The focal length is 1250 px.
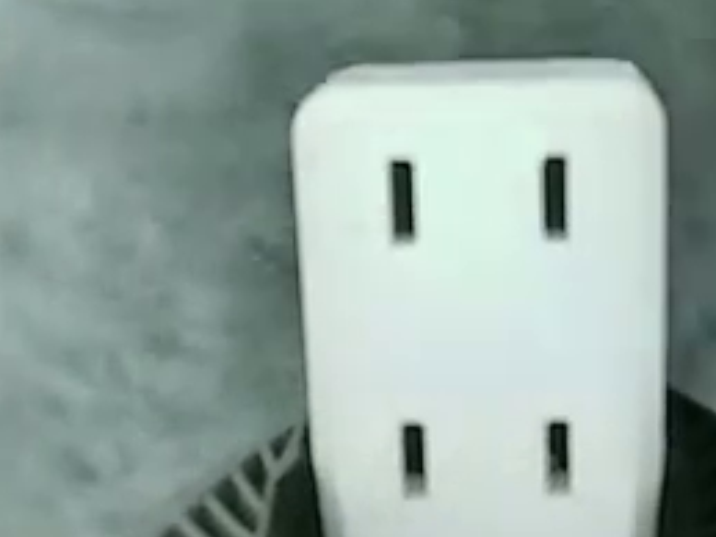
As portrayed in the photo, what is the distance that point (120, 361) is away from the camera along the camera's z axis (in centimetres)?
11.3

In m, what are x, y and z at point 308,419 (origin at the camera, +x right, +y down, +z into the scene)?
(-0.004, 0.013, 0.113)

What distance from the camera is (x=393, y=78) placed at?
0.298 feet

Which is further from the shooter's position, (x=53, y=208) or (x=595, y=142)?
(x=53, y=208)

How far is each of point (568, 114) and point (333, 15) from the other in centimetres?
2.1

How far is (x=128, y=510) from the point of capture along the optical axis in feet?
0.392

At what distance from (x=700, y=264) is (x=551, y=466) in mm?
21

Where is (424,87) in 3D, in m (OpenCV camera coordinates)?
(0.005, -0.013, 0.089)

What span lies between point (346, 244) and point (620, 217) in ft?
0.067

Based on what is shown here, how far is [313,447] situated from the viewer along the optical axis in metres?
0.104

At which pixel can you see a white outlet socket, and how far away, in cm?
[482,341], 9.5 cm

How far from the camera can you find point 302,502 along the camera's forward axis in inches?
4.13

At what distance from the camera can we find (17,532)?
12.1cm

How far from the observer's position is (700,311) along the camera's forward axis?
0.107 meters

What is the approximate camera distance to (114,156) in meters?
0.105
